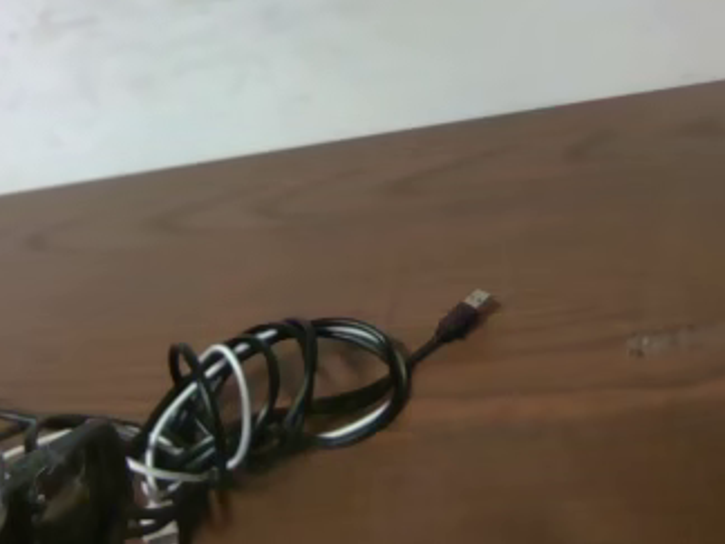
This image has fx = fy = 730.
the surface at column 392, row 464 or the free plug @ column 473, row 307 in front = The surface at column 392, row 464.
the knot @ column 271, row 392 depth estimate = 36.2 cm.
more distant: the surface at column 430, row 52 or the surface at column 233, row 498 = The surface at column 430, row 52.
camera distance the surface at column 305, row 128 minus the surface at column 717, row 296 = 29.0 cm.
